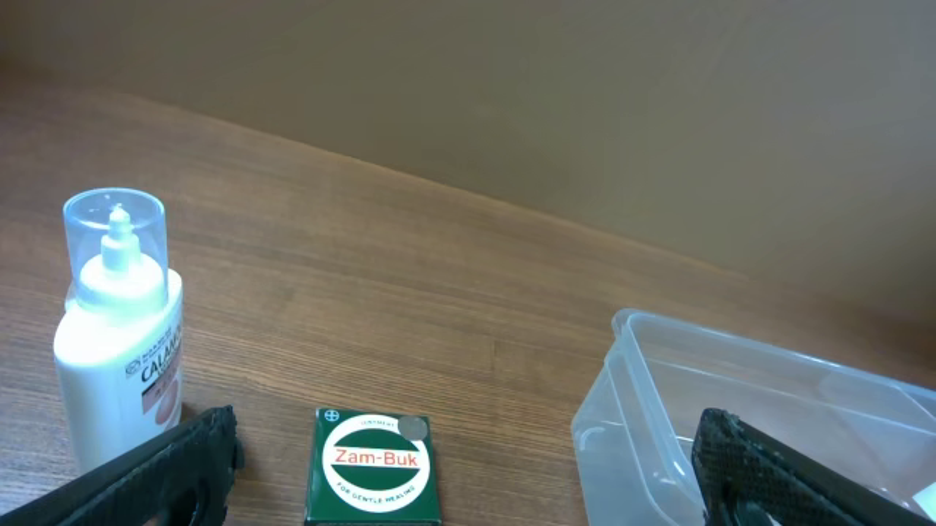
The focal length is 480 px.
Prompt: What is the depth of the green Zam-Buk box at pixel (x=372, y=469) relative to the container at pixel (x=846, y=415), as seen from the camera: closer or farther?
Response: Closer.

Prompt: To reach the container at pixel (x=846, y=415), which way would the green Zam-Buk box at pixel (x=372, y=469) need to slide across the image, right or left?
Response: Right.

